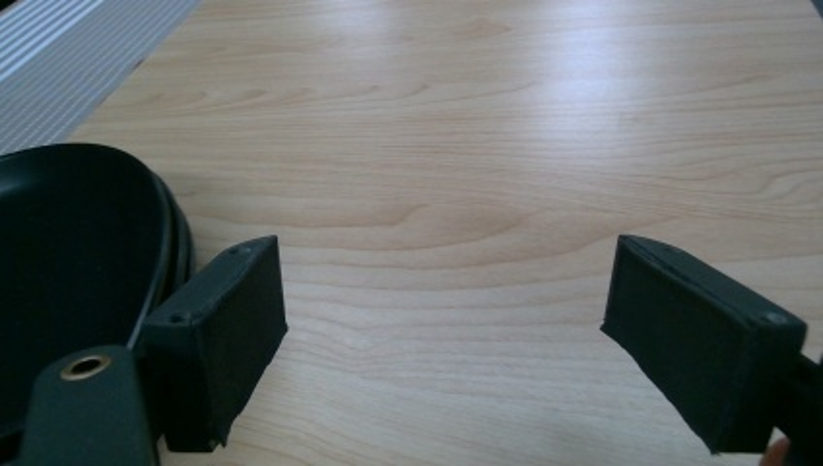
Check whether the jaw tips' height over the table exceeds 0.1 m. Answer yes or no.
No
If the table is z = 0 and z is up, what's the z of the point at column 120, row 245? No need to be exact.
0.02 m
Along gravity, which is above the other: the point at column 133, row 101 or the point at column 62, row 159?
The point at column 62, row 159
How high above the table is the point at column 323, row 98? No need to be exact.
0.00 m
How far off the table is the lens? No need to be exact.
0.15 m
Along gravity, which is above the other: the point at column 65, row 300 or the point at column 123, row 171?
The point at column 123, row 171
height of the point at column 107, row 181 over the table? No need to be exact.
0.04 m
